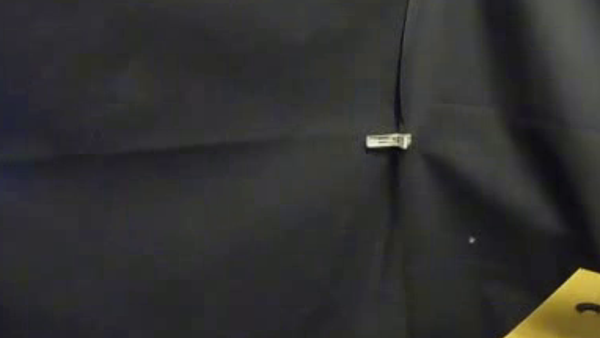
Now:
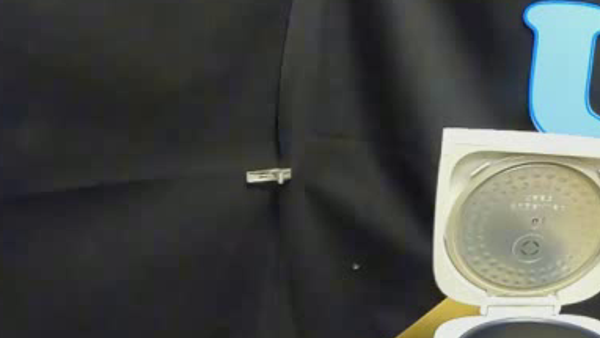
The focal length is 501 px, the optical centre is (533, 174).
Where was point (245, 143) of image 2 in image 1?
[364, 106]
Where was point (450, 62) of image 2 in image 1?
[588, 27]
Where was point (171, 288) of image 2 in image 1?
[278, 260]
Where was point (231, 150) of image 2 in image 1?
[349, 112]
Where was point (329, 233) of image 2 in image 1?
[448, 204]
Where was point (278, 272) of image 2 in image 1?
[390, 246]
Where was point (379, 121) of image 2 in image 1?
[510, 87]
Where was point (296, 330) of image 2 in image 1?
[403, 307]
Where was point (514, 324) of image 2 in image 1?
out of view
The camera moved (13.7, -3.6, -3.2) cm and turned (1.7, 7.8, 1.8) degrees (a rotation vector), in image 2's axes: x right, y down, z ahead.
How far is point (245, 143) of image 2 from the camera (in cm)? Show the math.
Match in image 1: (364, 106)
Lens distortion: too large to triangulate
Depth by eye: about 88.5 cm
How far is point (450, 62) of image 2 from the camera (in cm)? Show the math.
Match in image 1: (588, 27)
Lens distortion: too large to triangulate
Depth by eye: about 92.8 cm
